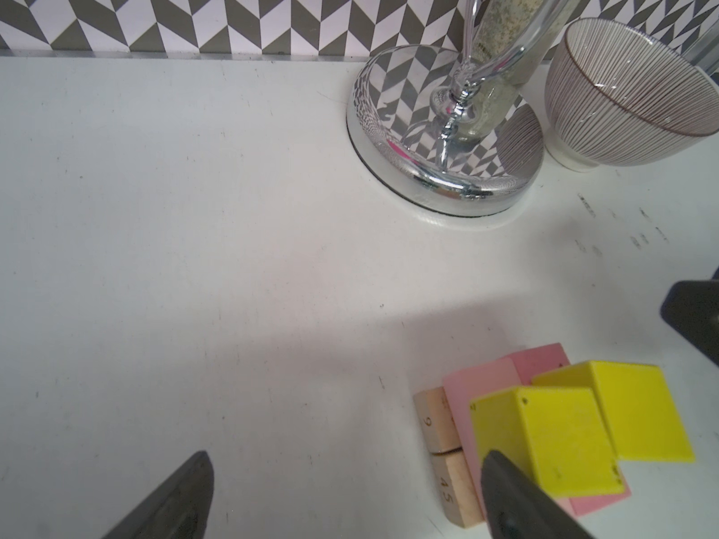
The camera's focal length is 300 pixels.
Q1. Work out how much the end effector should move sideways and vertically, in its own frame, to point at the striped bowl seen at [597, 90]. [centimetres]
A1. 16.3 to the right and 11.1 up

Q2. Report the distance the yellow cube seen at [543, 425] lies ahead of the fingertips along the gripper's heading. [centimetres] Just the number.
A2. 0.7

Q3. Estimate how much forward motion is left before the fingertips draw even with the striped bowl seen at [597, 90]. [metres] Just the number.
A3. 0.163

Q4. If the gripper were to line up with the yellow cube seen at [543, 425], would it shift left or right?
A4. right

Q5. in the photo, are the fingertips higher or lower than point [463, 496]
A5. higher

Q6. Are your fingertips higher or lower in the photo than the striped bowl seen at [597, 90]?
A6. lower

